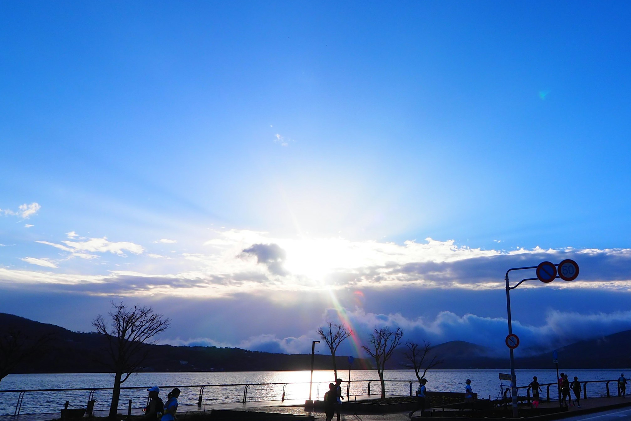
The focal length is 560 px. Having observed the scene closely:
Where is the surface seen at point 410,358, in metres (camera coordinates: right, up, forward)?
(13.25, -19.87, 75.29)

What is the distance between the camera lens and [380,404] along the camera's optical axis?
3327 centimetres

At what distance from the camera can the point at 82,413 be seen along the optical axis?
90.4ft

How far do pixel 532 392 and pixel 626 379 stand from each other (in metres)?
8.49

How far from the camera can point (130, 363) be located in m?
32.7

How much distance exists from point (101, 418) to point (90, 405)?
95.5 inches

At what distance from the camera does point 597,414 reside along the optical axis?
24.7m

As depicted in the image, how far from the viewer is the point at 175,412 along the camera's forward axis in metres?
16.1

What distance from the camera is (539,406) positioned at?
1100 inches

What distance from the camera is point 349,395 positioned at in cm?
4417

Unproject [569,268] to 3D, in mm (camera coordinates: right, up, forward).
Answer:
(10842, -2510, 22249)

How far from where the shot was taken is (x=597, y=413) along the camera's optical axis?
82.5 ft

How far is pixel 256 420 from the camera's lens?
27.9 m

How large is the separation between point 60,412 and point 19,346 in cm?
467

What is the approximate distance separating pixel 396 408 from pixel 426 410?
555 centimetres

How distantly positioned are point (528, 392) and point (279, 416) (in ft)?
44.8

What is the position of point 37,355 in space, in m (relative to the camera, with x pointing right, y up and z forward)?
(-12.93, -6.94, 30.82)
